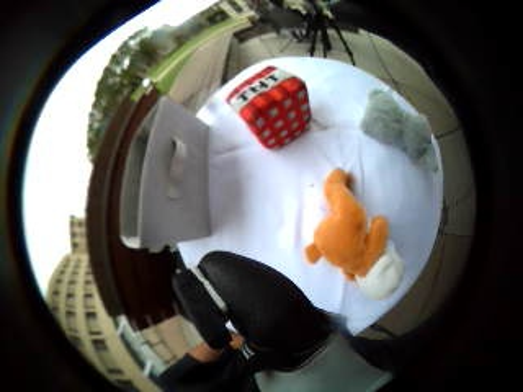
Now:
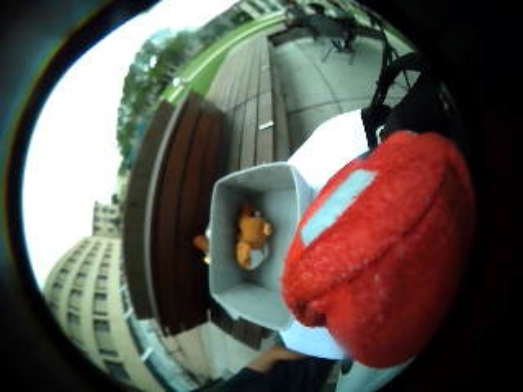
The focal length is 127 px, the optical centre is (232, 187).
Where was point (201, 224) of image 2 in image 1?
hidden
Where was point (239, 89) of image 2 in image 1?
[196, 82]
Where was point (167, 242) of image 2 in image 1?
hidden
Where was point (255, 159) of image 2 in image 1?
hidden
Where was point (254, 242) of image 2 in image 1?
hidden
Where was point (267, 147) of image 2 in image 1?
hidden
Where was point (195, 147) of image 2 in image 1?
hidden
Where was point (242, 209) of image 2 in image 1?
hidden
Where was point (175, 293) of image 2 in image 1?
[137, 282]
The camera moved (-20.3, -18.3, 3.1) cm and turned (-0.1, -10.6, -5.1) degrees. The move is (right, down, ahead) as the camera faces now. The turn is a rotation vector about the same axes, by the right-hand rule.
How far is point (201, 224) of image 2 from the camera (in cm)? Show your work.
Same point in image 1: hidden, so can't triangulate
Estimated depth ≈ 106.2 cm
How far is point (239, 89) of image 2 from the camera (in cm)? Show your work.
Same point in image 1: (196, 82)
Lens distortion: too large to triangulate
Estimated depth ≈ 148.7 cm
